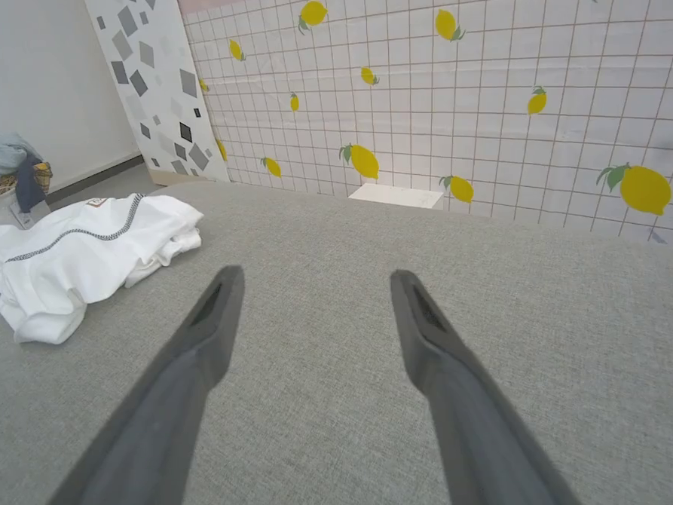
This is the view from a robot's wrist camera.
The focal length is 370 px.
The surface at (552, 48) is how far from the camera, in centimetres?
66.7 centimetres
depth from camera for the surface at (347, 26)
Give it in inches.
32.3 inches
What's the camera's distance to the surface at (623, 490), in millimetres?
170 millimetres
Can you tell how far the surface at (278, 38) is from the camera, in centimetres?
92.3 centimetres
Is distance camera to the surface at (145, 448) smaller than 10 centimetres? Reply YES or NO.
YES
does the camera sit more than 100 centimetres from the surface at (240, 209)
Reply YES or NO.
NO
